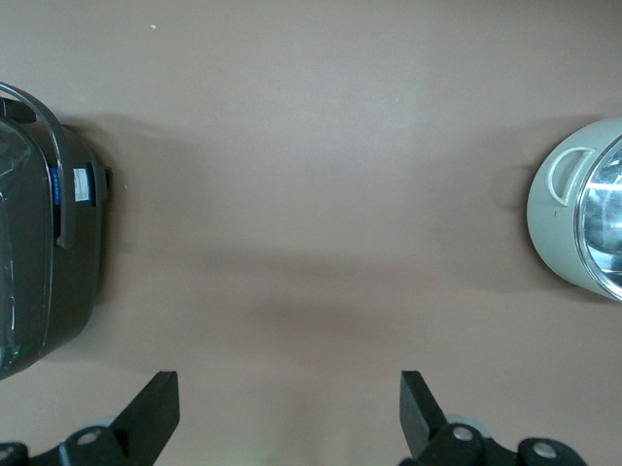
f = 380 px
What distance separates the surface at (x=343, y=447) from the camera? A rough figure will do. Reply in plain English. Answer: The depth of the surface at (x=343, y=447) is 25 inches.
What distance separates the pot located at (x=556, y=218) from the camera? A rough figure will do. Reply in plain English. Answer: The depth of the pot located at (x=556, y=218) is 19 inches.
What distance separates the surface at (x=117, y=426) from the camera? A rough figure will do. Reply in plain English. Answer: The depth of the surface at (x=117, y=426) is 4 inches.
What distance separates the surface at (x=486, y=213) from the camera? A rough figure will do. Reply in plain English. Answer: The depth of the surface at (x=486, y=213) is 22 inches.
What distance separates the surface at (x=316, y=263) from the camera? A rough figure will do. Reply in plain English. Answer: The depth of the surface at (x=316, y=263) is 24 inches.
